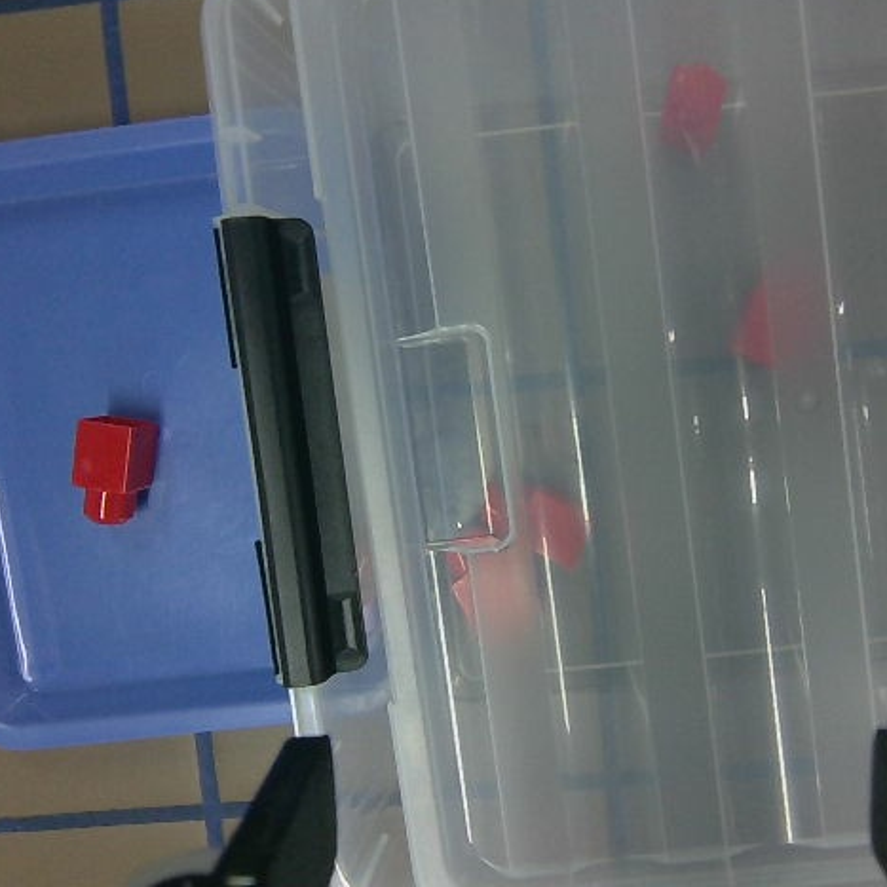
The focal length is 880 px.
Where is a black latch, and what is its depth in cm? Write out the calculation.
Location: (291, 452)
Opposite edges: (262, 218), (322, 683)
Size in the image = sqrt((322 - 262)^2 + (683 - 218)^2) = 469 px
Real size: about 17.3 cm
Distance from the camera = focal length * real size / size in the image = 880 * 17.3 / 469 = 32.5 cm
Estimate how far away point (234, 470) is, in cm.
50.0
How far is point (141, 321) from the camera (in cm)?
49.5
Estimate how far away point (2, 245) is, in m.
0.494
